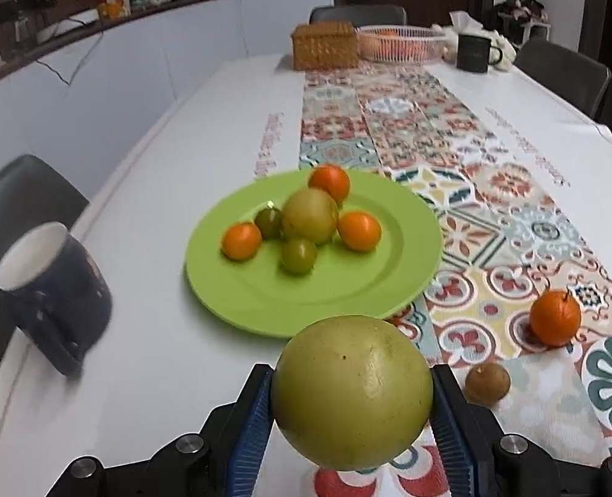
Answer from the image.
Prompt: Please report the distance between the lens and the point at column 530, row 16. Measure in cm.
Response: About 153.0 cm.

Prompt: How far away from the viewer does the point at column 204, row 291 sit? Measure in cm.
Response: 28.2 cm or so.

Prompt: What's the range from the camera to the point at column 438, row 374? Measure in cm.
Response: 10.3 cm, roughly.

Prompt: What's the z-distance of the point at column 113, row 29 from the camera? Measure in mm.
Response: Maybe 1184 mm.

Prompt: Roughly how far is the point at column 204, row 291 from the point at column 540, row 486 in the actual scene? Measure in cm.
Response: It's about 26.1 cm.

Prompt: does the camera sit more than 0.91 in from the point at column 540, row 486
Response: Yes.

